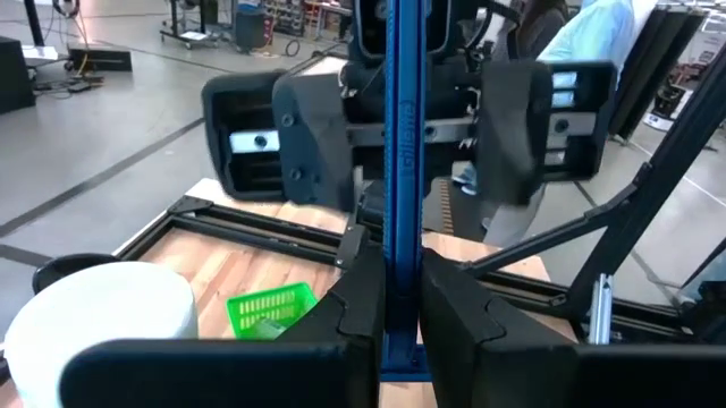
Given the spot at <678, 229> and the spot at <199, 60>, the farther one from the lens is the spot at <199, 60>.
Given the spot at <48, 68> and the spot at <62, 188>, the farther one from the lens is the spot at <48, 68>.
Given the spot at <165, 178> and the spot at <693, 19>, the farther one from the lens is the spot at <693, 19>.
As far as I can tell, the spot at <133, 64> is 4.37 m from the camera.
The distance from the spot at <133, 64> to the spot at <199, 60> is 0.80 m.
